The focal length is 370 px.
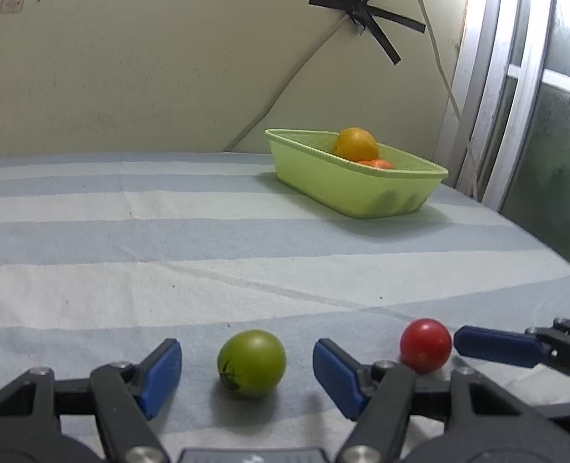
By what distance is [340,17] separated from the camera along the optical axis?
19.45 inches

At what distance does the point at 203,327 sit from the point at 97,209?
0.524 feet

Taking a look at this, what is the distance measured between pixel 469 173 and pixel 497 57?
0.792 feet

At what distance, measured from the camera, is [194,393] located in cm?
14.2

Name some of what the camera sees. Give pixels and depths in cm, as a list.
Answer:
- green tomato (251, 363): 13.6 cm

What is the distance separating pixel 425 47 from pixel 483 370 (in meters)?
0.583

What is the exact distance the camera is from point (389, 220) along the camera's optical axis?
36.0 centimetres

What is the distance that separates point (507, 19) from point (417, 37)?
20.5cm

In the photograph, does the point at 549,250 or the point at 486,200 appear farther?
the point at 486,200

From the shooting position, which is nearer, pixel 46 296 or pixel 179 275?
pixel 46 296

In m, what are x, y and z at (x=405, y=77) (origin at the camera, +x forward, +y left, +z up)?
(0.588, -0.216, 0.273)

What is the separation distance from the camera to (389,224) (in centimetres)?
34.9

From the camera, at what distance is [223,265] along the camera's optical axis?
0.763 ft

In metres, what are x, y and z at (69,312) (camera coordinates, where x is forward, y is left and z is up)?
(0.165, 0.112, -0.041)

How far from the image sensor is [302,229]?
0.990ft

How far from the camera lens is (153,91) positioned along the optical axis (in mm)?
447

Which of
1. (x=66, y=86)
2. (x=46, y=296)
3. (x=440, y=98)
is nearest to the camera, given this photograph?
(x=46, y=296)

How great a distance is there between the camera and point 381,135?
0.626 meters
